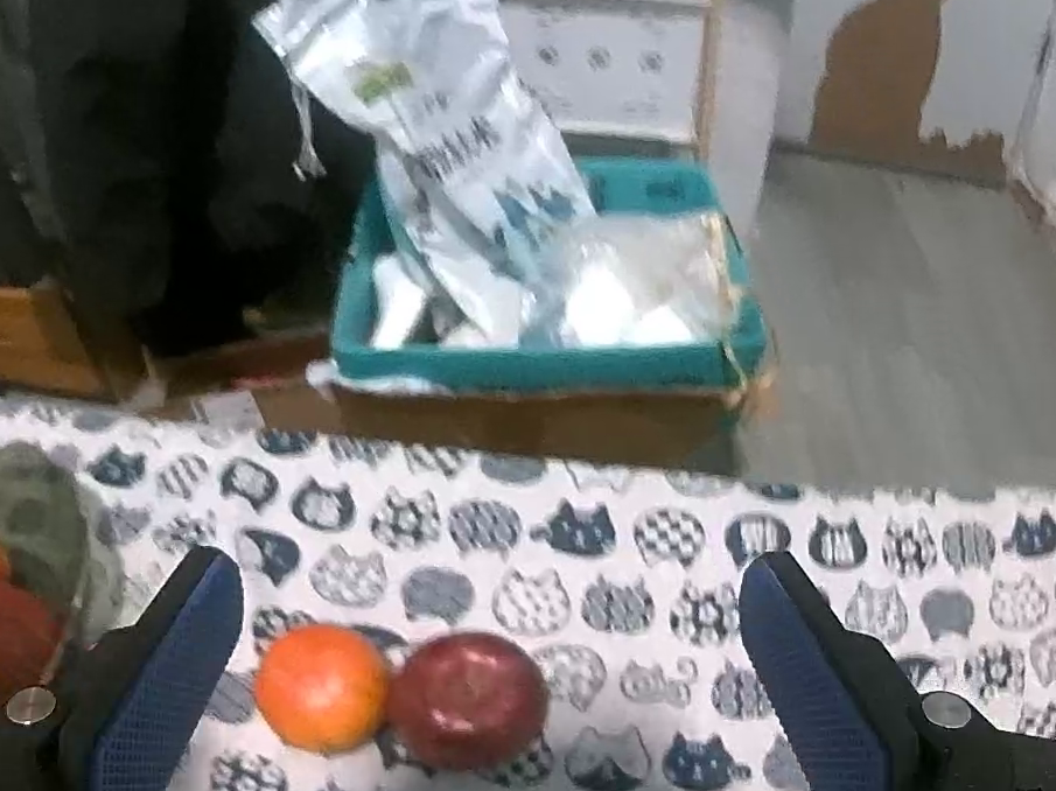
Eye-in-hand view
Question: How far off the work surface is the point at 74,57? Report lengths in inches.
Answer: About 7.0 inches.

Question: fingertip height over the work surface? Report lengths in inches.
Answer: About 9.6 inches.

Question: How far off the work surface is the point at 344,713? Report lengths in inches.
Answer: About 1.6 inches.

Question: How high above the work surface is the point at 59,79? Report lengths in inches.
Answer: About 6.5 inches.

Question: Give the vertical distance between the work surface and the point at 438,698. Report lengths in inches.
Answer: About 1.9 inches.

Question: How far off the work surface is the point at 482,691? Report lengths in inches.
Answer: About 1.9 inches.

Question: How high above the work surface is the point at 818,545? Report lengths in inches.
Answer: About 0.0 inches.

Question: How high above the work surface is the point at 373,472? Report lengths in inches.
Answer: About 0.0 inches.

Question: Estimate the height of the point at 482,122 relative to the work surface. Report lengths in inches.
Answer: About 1.3 inches.

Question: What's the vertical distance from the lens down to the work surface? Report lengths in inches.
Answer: About 14.4 inches.

